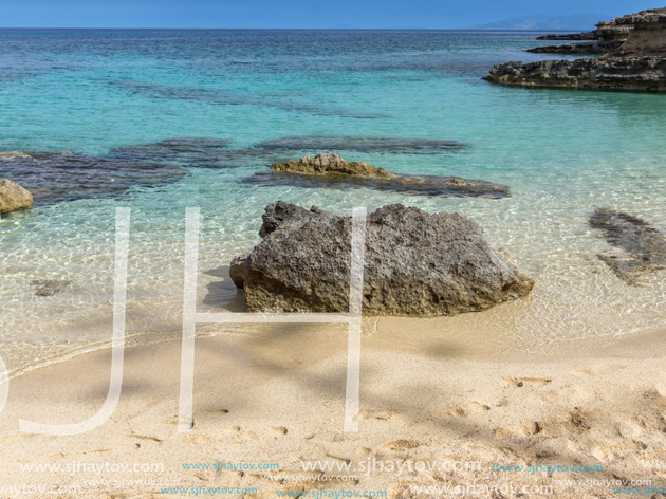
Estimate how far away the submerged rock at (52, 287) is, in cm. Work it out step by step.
Endpoints: (30, 283), (70, 283)
Real size ≈ 35.9 cm
Size in pixels = 70 - 30 = 40 px
Focal length ≈ 600 px
Distance from the camera = focal length * real size / size in pixels = 600 * 35.9 / 40 = 538.5 cm
